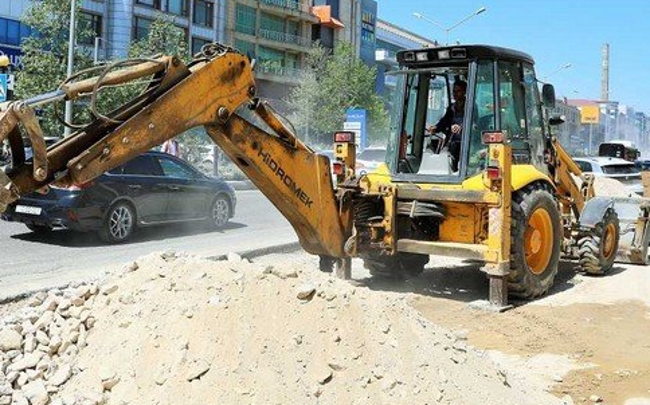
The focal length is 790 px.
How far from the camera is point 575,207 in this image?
1159 cm

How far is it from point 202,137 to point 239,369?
27.6 m

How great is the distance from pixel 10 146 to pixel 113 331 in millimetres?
1541

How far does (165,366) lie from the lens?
469cm

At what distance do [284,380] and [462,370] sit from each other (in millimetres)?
1309

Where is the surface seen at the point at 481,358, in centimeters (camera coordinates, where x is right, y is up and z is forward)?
(111, -110, 576)

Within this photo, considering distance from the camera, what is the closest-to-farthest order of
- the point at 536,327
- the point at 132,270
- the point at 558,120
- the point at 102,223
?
the point at 132,270, the point at 536,327, the point at 558,120, the point at 102,223

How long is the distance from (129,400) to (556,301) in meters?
6.17

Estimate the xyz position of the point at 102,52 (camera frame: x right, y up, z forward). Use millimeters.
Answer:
(-13947, 9388, 48936)

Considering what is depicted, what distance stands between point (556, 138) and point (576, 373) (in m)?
5.25

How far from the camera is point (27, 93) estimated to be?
25.5 m

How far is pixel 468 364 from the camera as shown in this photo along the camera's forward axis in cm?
551

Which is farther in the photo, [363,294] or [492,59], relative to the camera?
[492,59]

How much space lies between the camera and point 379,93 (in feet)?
257

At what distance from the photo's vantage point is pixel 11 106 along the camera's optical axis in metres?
5.13

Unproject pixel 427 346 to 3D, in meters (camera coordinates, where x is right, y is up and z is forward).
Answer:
(0.69, -0.97, 5.46)

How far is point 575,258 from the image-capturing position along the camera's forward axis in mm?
11042

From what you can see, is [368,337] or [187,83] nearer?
[368,337]

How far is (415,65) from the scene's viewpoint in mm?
9514

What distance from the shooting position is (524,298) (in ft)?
30.3

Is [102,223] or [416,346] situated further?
[102,223]

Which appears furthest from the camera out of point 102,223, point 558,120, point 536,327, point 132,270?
point 102,223

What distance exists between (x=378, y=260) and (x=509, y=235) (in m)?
1.94
